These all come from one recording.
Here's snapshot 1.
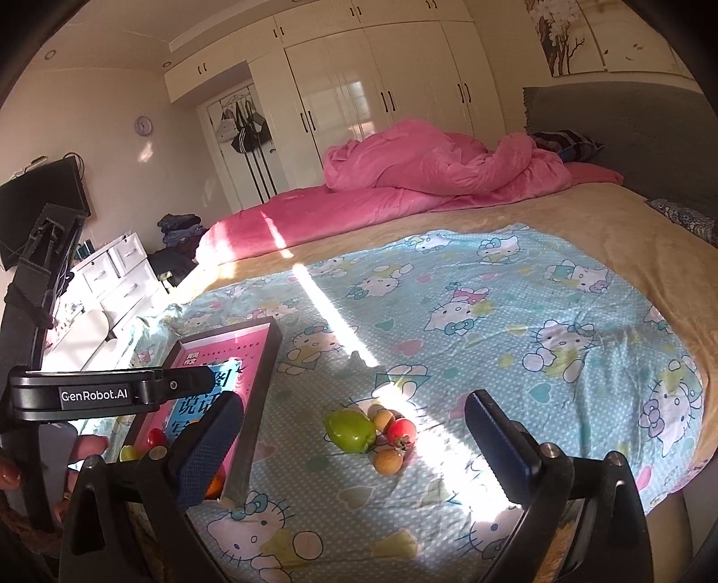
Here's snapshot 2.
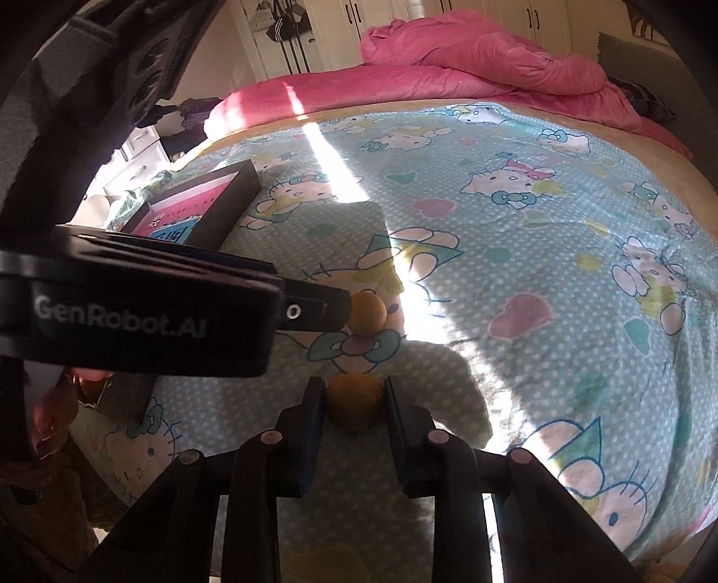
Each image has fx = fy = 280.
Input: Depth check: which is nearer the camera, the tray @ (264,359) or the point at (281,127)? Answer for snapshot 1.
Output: The tray @ (264,359).
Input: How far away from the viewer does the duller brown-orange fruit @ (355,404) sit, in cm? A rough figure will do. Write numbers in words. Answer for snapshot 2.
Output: Ten centimetres.
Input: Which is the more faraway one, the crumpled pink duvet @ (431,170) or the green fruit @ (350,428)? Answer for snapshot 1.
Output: The crumpled pink duvet.
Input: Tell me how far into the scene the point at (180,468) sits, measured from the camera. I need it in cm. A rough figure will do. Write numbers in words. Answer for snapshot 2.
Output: Six centimetres.
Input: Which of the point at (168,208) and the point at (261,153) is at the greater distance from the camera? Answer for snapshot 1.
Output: The point at (261,153).
